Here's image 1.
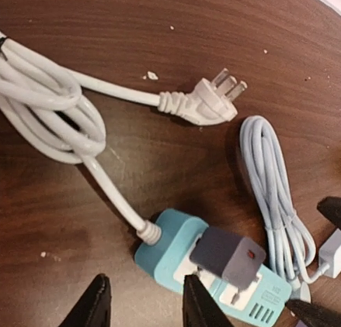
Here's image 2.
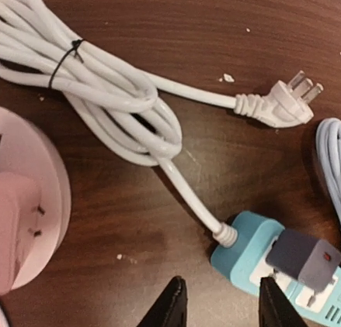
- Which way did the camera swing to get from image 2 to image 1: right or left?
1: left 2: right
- 2
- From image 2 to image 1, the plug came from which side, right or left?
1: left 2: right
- 2
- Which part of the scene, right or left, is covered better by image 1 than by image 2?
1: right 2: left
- 1
